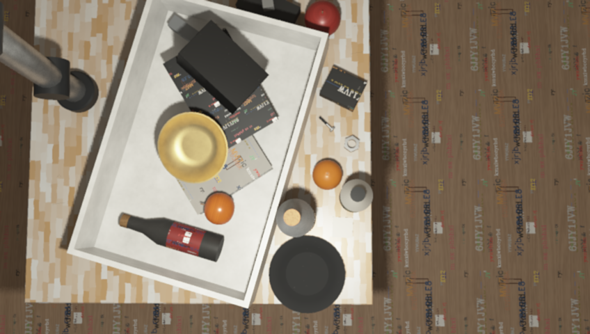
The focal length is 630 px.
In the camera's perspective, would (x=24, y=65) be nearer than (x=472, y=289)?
Yes

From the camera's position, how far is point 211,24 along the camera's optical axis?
1.287 meters

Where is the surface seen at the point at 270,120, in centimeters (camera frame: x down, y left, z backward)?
(-10.4, 5.5, -138.4)

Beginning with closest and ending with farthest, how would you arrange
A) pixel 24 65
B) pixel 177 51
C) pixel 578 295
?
pixel 24 65
pixel 177 51
pixel 578 295

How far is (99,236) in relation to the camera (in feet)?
4.705

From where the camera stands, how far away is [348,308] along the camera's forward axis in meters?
2.245

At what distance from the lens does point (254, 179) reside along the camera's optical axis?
1426 millimetres

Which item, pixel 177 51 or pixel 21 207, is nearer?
pixel 177 51

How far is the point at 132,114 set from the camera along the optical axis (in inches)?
56.45

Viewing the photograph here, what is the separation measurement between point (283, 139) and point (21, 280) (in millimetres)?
1408

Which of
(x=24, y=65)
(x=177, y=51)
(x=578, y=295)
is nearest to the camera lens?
(x=24, y=65)

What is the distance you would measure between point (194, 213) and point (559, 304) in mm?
1454

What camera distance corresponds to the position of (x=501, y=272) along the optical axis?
2.230m

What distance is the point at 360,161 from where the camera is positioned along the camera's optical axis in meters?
1.422

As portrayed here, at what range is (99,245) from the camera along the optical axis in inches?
56.39

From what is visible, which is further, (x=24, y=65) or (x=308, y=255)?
(x=308, y=255)

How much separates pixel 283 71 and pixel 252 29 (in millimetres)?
118

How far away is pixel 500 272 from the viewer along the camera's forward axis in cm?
223.0

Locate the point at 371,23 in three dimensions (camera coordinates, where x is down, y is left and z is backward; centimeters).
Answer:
(-53.6, -28.7, -233.2)

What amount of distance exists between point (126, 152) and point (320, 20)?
0.536 meters

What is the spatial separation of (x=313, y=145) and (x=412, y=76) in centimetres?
100.0

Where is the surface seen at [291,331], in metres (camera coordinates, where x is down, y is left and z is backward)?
(0.592, 0.014, -2.248)

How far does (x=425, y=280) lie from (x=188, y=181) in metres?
1.194
